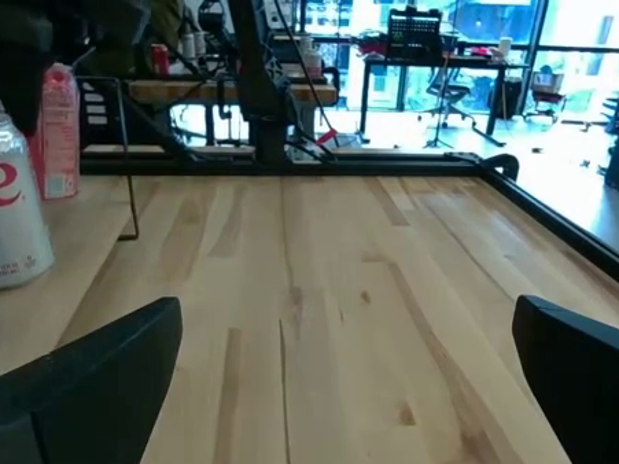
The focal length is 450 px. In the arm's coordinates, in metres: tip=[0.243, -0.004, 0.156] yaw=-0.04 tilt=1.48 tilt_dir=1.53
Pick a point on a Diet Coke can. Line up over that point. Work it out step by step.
Diet Coke can: at (0, 192)
Where the gripper would land: below the picture
Offset right in the picture: about -0.222 m
Offset up in the picture: about 0.197 m
Picture right, in the arm's axes = (cos(yaw), sin(yaw)) = (cos(-0.04), sin(-0.04)) = (0.999, -0.040)
Picture up, in the arm's axes = (-sin(yaw), cos(yaw)) = (0.040, 0.999)
Move = offset right * picture right + offset up * picture up = -0.222 * (0.999, -0.040) + 0.197 * (0.040, 0.999) = (-0.214, 0.206) m
Target = tip + move = (0.243, -0.004) + (-0.214, 0.206) = (0.029, 0.202) m
Distance to move = sqrt((-0.214)^2 + 0.206^2) = 0.297 m
Lined up already (within 0.02 m)? 0.297 >= 0.02, so no
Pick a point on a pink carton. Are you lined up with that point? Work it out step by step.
Pink carton: at (61, 131)
Where the gripper would land: below the picture
Offset right in the picture: about -0.230 m
Offset up in the picture: about 0.305 m
Picture right, in the arm's axes = (cos(yaw), sin(yaw)) = (cos(-0.04), sin(-0.04)) = (0.999, -0.040)
Picture up, in the arm's axes = (-sin(yaw), cos(yaw)) = (0.040, 0.999)
Move = offset right * picture right + offset up * picture up = -0.230 * (0.999, -0.040) + 0.305 * (0.040, 0.999) = (-0.218, 0.314) m
Target = tip + move = (0.243, -0.004) + (-0.218, 0.314) = (0.025, 0.310) m
Distance to move = sqrt((-0.218)^2 + 0.314^2) = 0.382 m
Lined up (within 0.02 m)? 0.382 >= 0.02, so no
